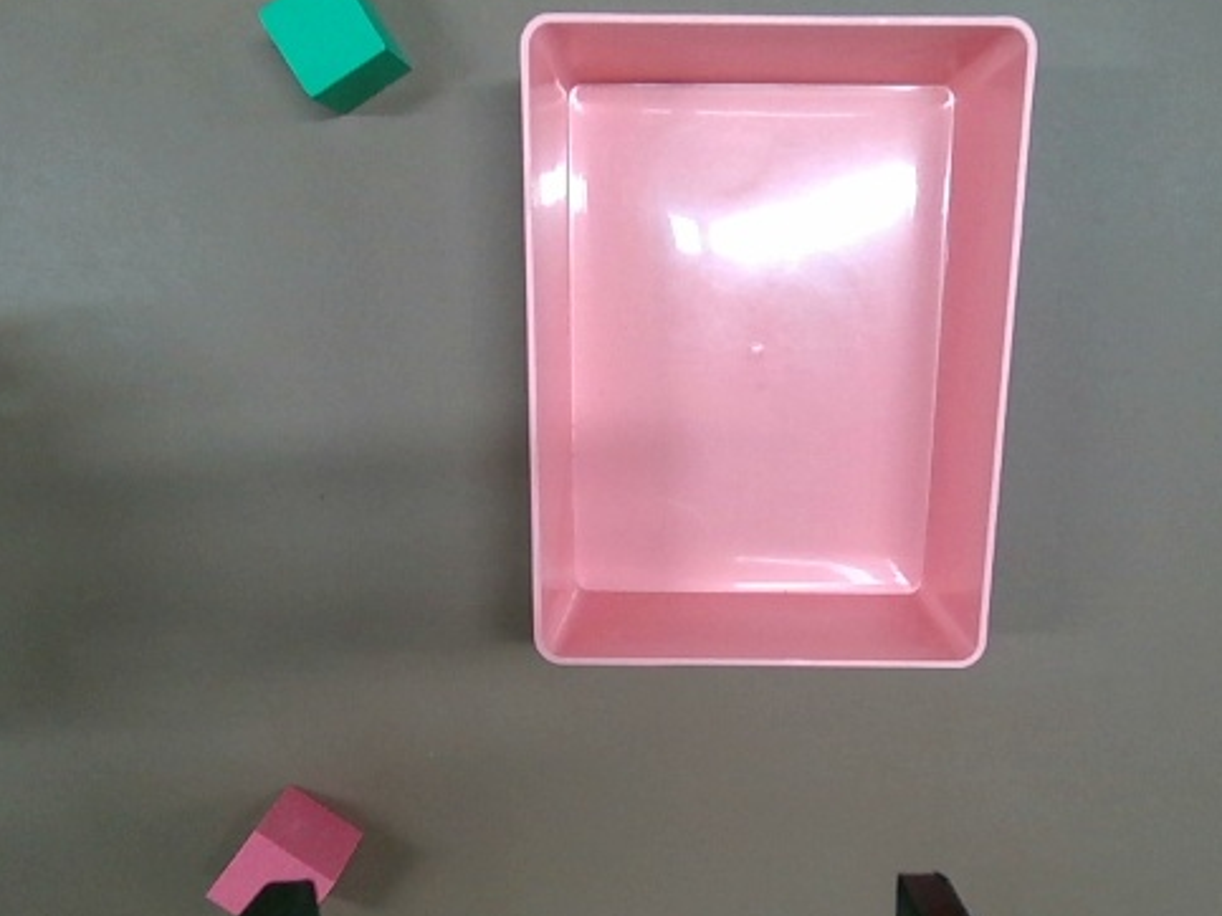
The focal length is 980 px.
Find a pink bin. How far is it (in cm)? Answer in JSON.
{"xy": [755, 641], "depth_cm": 54.8}
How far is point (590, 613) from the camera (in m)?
0.583
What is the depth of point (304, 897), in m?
0.142
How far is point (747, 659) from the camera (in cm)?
52.7
